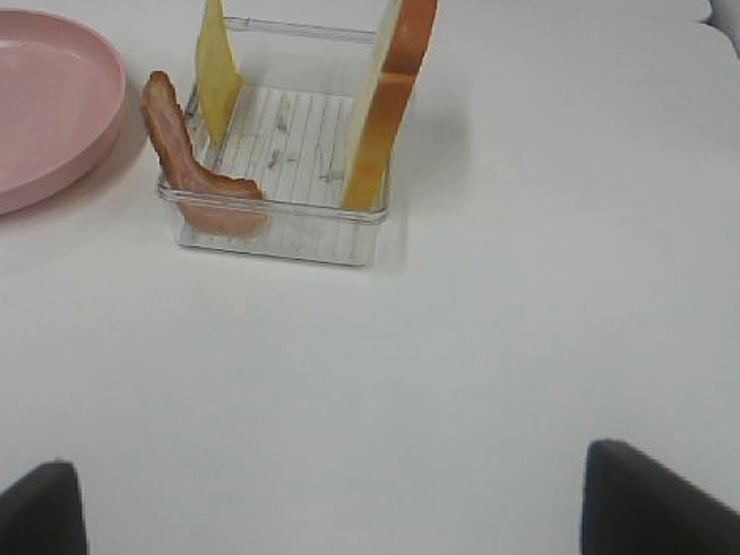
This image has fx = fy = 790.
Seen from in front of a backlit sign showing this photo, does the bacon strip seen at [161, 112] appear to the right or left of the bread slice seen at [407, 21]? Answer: Left.
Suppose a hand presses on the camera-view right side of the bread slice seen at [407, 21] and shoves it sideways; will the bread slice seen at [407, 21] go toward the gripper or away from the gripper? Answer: Toward the gripper.
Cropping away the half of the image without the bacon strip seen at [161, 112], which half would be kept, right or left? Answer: Left.
